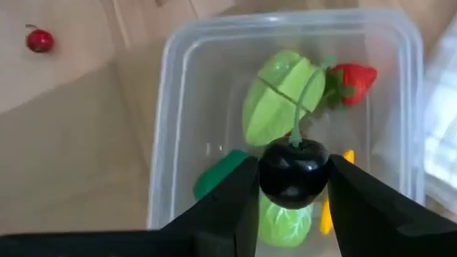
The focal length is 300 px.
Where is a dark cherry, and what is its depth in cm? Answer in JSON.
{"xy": [294, 168], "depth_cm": 9.7}
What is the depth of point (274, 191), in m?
0.100
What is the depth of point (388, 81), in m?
0.229
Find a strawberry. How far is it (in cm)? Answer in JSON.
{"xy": [349, 76], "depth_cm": 21.6}
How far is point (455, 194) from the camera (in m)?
0.214
